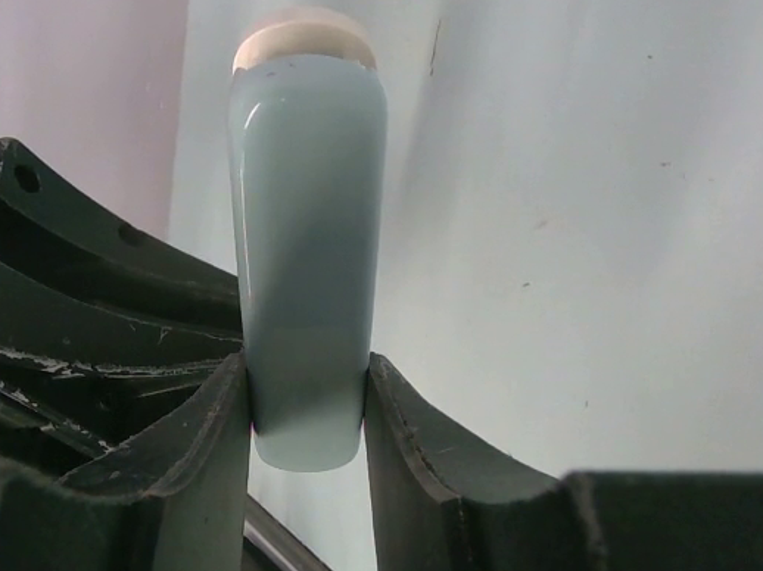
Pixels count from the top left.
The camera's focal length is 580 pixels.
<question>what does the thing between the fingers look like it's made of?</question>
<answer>It looks like smooth, glossy plastic.</answer>
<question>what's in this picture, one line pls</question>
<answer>A dark two-finger gripper holding a smooth, pale blue-grey rounded object over a light, speckled surface.</answer>
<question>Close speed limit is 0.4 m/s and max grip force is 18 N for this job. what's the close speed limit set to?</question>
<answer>0.4 m/s</answer>
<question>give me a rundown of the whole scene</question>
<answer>Two dark gripper fingers are closed on a long, rounded, pale blue-grey object with a beige piece showing at its far end. Behind it is a pale, mostly bare surface with a few small dark marks, and a pinkish area is at the upper left. Dark, scuffed gripper parts fill the left side.</answer>
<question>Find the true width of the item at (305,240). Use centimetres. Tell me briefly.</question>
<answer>Edge to edge, the item at (305,240) spans 2.8 cm.</answer>
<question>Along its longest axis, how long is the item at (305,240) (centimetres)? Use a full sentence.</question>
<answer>The longest side of the item at (305,240) is approximately 10.4 cm.</answer>
